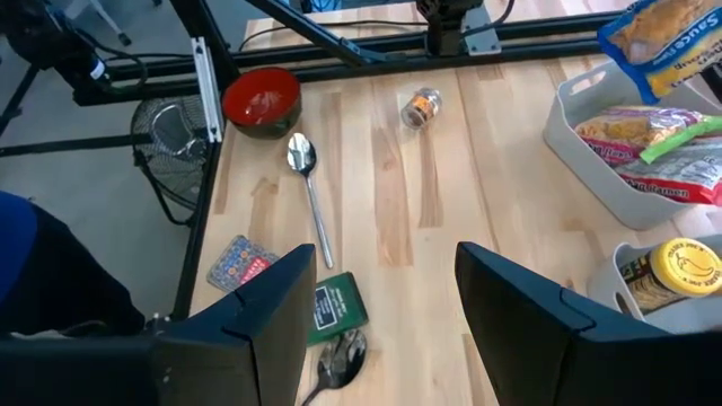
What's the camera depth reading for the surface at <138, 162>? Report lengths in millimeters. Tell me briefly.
I'd say 1267 millimeters.
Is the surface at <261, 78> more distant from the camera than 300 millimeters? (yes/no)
yes
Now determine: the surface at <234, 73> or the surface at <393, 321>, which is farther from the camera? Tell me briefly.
Farther: the surface at <234, 73>
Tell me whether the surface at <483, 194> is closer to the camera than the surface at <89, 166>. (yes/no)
yes
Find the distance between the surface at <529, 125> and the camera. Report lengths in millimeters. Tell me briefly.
526 millimeters, roughly.
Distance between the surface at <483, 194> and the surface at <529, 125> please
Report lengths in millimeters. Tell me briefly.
Roughly 138 millimeters.
